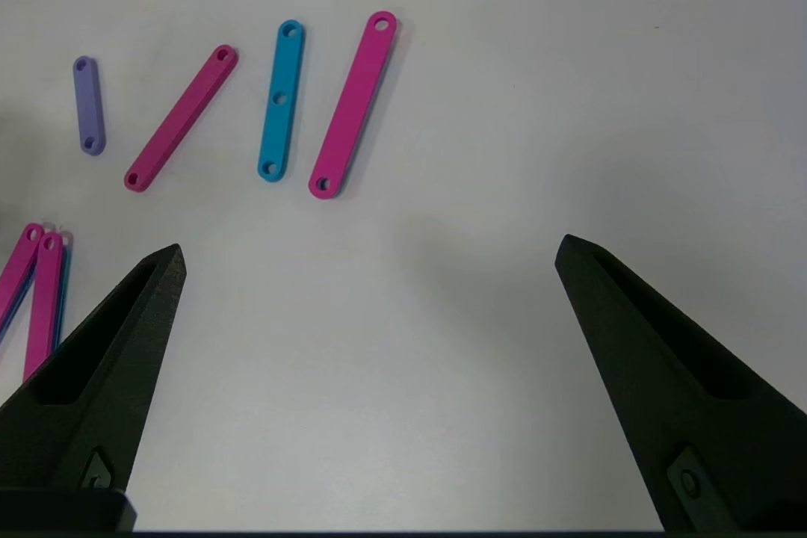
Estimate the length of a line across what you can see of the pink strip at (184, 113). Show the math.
True size ≈ 12.8 cm
Opposite edges: (130, 189), (232, 47)
Apparent size = √((232 - 130)² + (189 - 47)²) = 175 px
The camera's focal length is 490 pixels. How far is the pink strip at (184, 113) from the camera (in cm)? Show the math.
Depth = focal length × true size / apparent size = 490 × 12.8 / 175 = 35.8 cm
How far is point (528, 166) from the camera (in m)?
0.288
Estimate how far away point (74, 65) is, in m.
0.406
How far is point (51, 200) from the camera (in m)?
0.388
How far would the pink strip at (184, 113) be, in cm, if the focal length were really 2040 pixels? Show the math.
Depth = focal length × true size / apparent size = 2040 × 12.8 / 175 = 149.2 cm
